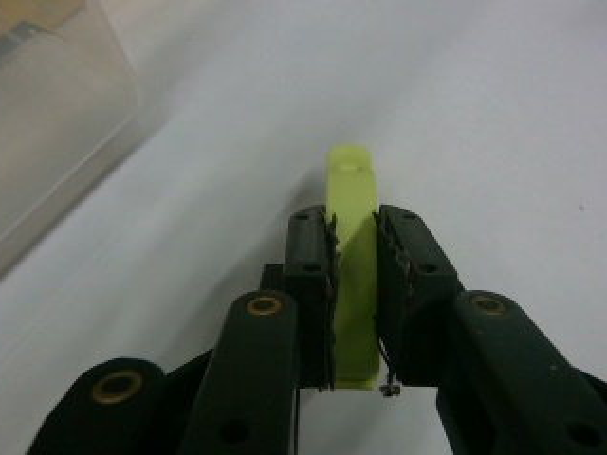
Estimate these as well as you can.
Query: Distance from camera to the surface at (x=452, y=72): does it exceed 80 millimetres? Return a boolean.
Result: true
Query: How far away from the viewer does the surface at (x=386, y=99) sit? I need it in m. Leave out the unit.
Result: 0.155
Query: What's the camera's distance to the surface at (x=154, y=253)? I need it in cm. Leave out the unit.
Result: 13.3
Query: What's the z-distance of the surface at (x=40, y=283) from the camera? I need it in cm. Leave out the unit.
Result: 12.9
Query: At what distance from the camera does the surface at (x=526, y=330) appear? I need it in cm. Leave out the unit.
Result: 6.3
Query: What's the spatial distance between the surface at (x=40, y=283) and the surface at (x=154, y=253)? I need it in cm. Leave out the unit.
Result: 3.6
